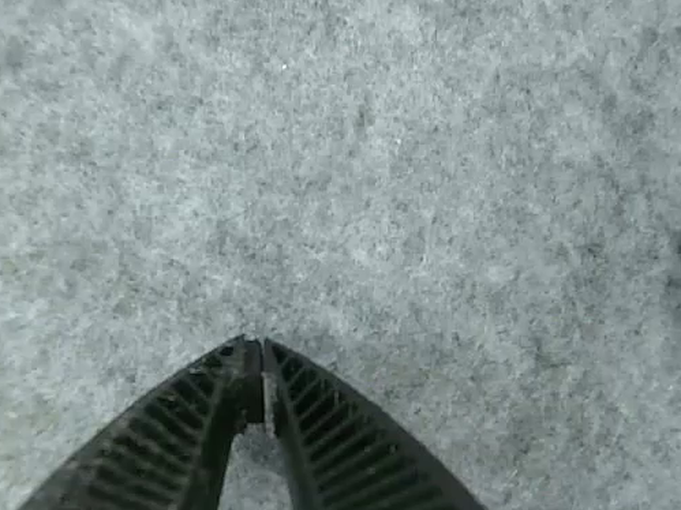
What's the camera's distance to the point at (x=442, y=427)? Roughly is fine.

0.15m

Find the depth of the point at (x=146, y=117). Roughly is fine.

0.13m

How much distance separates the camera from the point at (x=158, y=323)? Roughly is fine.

0.13m

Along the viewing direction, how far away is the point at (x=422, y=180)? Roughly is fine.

0.15m

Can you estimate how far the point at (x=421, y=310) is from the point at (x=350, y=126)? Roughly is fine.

0.05m

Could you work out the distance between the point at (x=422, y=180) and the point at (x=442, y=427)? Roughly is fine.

0.06m

